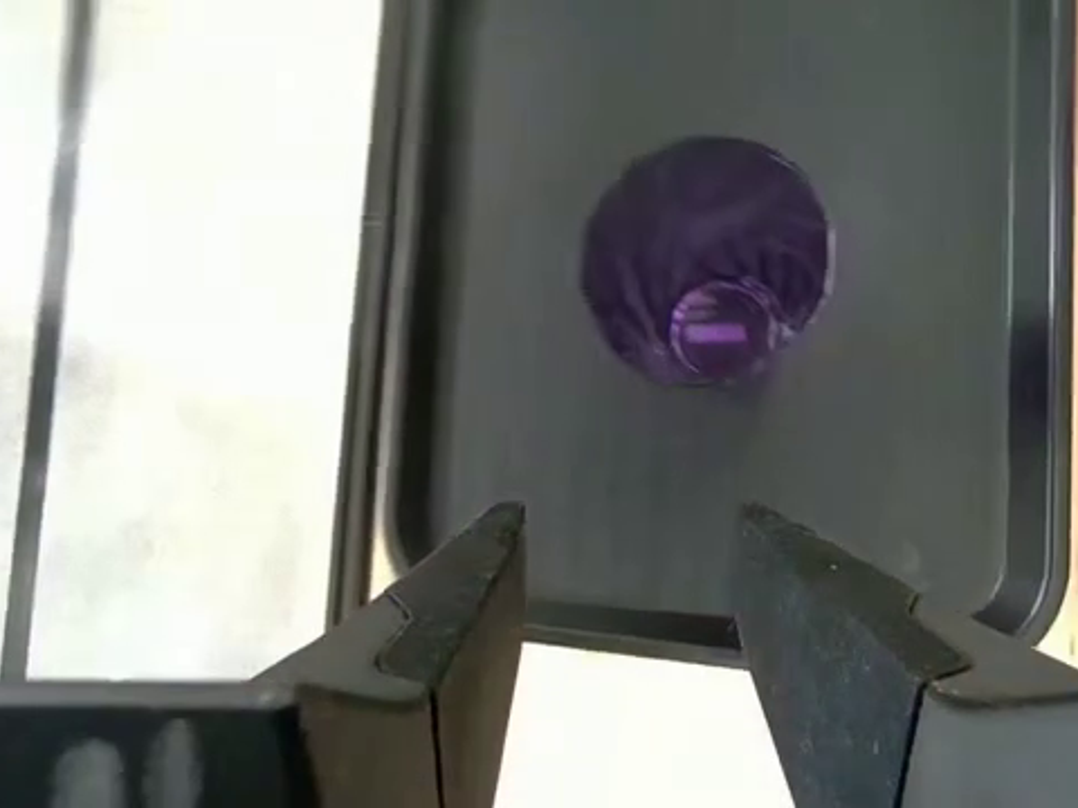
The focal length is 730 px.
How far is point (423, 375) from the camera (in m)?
0.445
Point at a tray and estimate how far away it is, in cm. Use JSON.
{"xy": [894, 438], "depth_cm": 38.0}
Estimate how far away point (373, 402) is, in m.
0.445
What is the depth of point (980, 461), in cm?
36.8
